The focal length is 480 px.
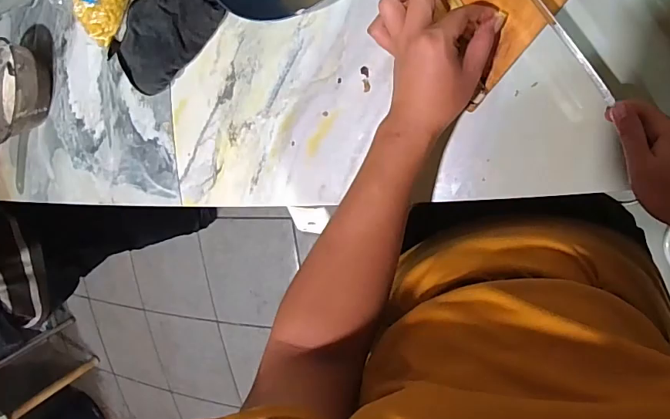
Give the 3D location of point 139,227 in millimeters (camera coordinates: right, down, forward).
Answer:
(-488, 57, 1103)

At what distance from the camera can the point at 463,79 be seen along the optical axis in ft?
1.22

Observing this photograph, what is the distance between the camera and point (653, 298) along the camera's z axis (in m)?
0.37

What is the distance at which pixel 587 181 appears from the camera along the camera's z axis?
1.356 ft

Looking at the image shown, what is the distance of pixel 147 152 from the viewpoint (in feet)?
1.93

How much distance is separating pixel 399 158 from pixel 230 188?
0.24 meters

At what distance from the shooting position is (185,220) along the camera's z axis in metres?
1.38

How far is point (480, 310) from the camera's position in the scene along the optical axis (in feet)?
1.11

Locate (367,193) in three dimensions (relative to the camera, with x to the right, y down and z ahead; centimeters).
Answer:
(2.8, -1.3, 39.7)

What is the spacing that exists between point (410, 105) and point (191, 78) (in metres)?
0.30

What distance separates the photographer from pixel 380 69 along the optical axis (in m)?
0.46

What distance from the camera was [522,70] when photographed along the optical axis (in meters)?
0.42

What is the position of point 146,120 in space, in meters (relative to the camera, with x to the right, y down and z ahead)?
(-0.253, -0.104, 0.581)

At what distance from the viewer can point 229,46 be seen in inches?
20.26
